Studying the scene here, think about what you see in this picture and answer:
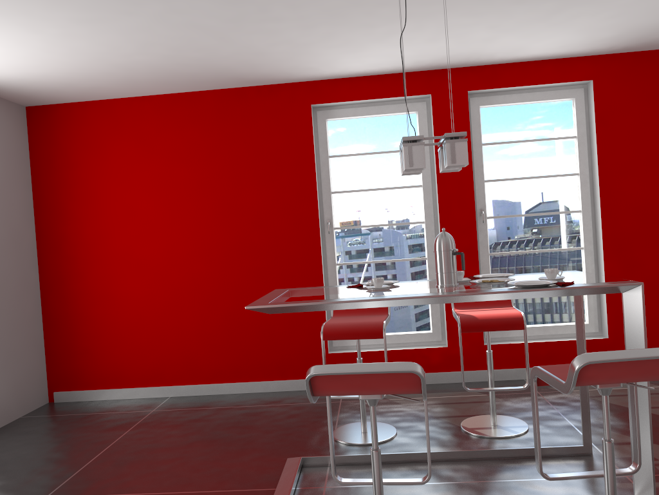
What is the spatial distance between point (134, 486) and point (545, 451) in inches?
88.7

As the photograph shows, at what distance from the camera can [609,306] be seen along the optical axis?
15.3 feet

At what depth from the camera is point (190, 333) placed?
16.2 ft

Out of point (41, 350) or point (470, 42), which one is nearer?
point (470, 42)

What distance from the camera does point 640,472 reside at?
8.10ft

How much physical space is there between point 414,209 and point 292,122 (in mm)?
1265

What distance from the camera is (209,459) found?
3.42 meters

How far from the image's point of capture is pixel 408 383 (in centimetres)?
190

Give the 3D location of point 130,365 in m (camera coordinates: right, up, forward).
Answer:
(-1.73, -1.03, 4.97)

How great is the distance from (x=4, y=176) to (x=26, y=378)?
167 centimetres

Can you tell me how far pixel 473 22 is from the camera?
3689mm

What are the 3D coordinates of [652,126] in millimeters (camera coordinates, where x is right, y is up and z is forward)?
(2602, 973, 4601)

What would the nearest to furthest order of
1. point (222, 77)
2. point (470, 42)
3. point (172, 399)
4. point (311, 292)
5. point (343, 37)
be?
1. point (311, 292)
2. point (343, 37)
3. point (470, 42)
4. point (222, 77)
5. point (172, 399)

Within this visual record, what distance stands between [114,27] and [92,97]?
5.38 feet

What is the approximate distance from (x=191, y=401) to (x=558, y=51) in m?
4.07

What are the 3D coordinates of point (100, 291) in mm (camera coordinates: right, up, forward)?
(-1994, -379, 4973)

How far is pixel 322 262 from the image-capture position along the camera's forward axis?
190 inches

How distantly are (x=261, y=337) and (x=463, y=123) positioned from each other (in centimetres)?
247

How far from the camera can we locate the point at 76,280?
4.98 m

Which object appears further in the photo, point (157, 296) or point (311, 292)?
point (157, 296)

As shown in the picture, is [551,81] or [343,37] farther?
[551,81]

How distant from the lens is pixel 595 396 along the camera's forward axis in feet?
13.5

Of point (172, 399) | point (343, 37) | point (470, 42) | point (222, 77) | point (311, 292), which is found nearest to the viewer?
point (311, 292)
